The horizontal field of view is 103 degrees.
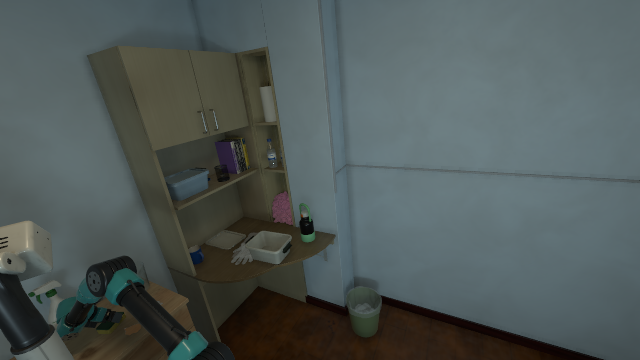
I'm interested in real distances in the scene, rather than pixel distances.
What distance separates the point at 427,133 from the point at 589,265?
1103 millimetres

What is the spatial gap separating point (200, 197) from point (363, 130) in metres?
1.09

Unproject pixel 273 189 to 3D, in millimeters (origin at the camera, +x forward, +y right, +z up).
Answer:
(2050, -372, -76)

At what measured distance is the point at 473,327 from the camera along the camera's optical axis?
181.8cm

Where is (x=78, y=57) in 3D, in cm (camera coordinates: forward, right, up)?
(121.0, -114.1, 57.9)

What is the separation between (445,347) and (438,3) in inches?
82.25

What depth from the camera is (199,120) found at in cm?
147.3

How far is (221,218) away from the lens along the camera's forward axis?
2.01 m

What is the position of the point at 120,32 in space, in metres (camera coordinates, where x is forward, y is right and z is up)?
(1.349, -1.051, 0.777)

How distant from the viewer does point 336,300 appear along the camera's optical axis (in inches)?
81.21

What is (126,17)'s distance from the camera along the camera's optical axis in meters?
1.37

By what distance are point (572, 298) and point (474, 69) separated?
55.82 inches

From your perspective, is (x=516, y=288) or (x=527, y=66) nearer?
(x=527, y=66)

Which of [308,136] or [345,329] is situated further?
[345,329]

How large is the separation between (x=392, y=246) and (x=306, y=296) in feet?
2.87

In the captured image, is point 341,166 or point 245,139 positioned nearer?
point 341,166

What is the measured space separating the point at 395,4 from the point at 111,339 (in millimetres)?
2114

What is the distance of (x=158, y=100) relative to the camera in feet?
4.15

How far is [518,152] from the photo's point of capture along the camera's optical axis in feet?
4.40

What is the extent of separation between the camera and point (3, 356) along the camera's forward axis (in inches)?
42.33

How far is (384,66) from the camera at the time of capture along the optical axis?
1.49 metres
